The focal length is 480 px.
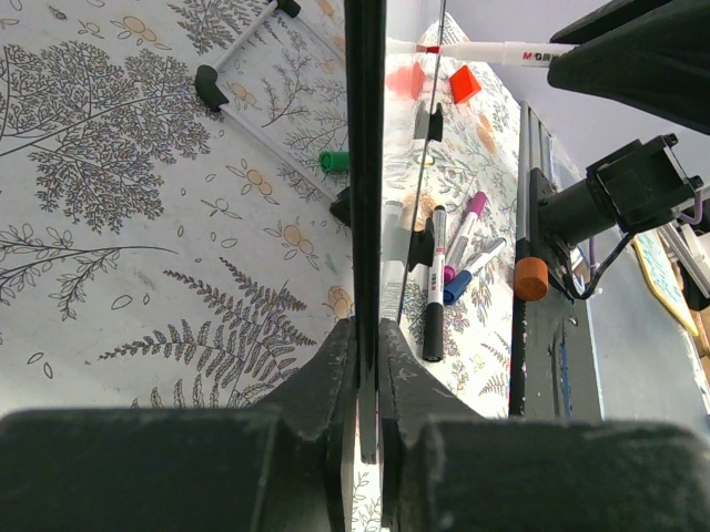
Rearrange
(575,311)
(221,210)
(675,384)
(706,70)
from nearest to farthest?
(706,70), (221,210), (575,311), (675,384)

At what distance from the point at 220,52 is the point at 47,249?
168mm

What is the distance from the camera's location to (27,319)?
0.154 meters

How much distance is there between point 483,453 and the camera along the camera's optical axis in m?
0.032

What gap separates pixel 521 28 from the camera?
2.325 feet

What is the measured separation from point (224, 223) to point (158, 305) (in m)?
0.056

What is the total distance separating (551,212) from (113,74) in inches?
17.73

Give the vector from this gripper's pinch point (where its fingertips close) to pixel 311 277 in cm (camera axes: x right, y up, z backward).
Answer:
(-2.6, 1.4, -10.2)

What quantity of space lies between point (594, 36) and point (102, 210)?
21.5 cm

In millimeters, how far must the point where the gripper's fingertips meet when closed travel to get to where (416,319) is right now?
154

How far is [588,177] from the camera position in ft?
1.633

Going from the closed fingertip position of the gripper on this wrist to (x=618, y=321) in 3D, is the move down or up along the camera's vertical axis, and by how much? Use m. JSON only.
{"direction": "down", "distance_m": 0.051}

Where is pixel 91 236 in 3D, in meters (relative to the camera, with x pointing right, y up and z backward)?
(-0.098, 0.011, -0.181)

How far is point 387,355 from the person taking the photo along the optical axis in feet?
0.352

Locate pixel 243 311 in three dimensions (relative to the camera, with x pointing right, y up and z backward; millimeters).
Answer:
(-49, -20, -212)

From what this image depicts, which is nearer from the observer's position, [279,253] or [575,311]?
[279,253]

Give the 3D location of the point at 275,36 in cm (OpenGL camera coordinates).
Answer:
(-5.5, 16.0, -33.4)

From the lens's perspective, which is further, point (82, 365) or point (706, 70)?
point (706, 70)

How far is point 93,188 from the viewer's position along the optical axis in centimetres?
19.0

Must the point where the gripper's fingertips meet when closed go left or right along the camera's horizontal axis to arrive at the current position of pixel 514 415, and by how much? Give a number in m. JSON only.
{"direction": "right", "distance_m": 0.109}

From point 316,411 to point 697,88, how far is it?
20.6 cm

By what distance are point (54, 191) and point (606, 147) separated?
2.742 ft

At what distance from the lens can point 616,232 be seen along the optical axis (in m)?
0.780

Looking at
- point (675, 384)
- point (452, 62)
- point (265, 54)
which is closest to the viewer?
point (265, 54)

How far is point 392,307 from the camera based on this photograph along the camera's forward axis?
27.4 centimetres

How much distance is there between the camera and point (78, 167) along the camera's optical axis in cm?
19.0

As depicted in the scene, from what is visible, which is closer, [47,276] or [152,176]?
[47,276]
